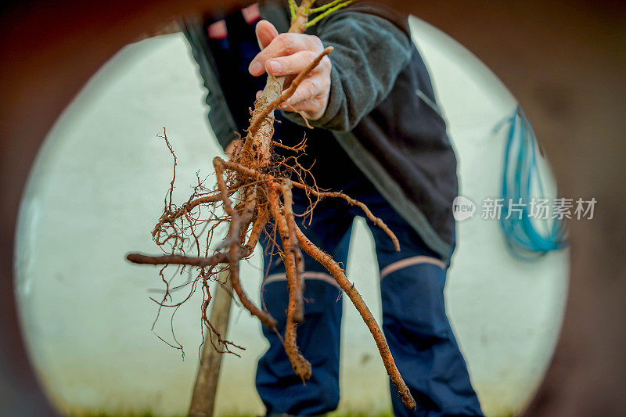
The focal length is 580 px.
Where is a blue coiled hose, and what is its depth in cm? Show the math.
Position in the image: (522, 189)
Edge pixels: (516, 108), (534, 258)
Size in pixels = √((534 − 516)² + (258 − 108)²) = 151 px
True size ≈ 65.9 cm
Depth = focal length × true size / size in pixels = 580 × 65.9 / 151 = 253.1 cm
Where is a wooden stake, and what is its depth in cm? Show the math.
Position in the image: (211, 355)
Edge pixels: (200, 416), (227, 269)
Size in pixels = √((227 − 200)² + (416 − 269)²) = 149 px
True size ≈ 39.6 cm
Depth = focal length × true size / size in pixels = 580 × 39.6 / 149 = 154.1 cm
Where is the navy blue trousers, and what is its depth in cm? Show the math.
Position in the image: (399, 317)
Edge pixels: (298, 190), (411, 415)
Size in pixels = √((411 − 298)² + (415 − 190)²) = 252 px
True size ≈ 73.2 cm
Depth = focal length × true size / size in pixels = 580 × 73.2 / 252 = 168.5 cm
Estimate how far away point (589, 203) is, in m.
1.461
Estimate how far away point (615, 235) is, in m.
1.450
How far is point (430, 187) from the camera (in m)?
1.686
